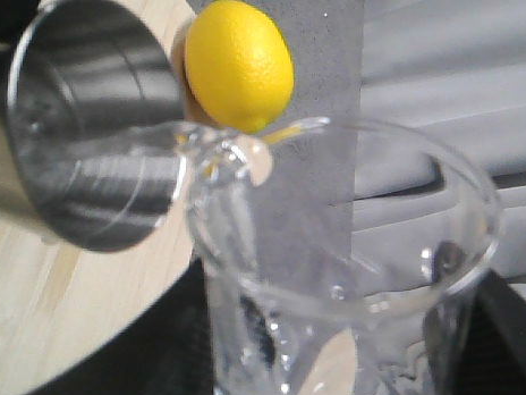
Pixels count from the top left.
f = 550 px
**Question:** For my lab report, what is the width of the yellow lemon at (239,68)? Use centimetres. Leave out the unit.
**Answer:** 7.7

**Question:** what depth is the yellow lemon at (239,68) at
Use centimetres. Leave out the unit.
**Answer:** 32.4

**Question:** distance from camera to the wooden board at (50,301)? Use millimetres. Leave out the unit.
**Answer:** 239

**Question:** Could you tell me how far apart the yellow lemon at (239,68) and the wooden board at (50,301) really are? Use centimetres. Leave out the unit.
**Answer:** 15.3

